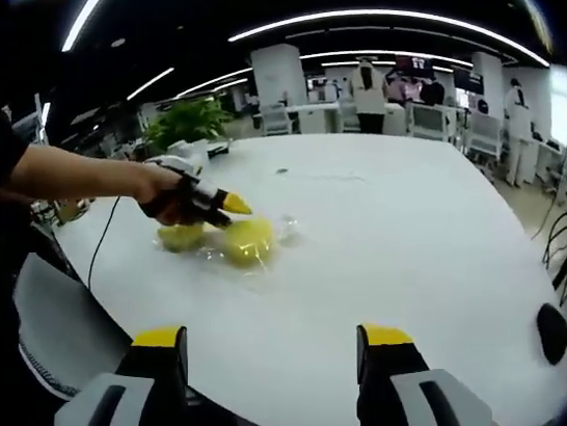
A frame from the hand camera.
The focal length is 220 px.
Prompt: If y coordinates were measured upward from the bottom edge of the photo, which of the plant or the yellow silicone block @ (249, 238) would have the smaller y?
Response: the yellow silicone block

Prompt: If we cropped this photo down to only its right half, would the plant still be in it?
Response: no

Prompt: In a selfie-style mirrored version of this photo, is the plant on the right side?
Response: yes

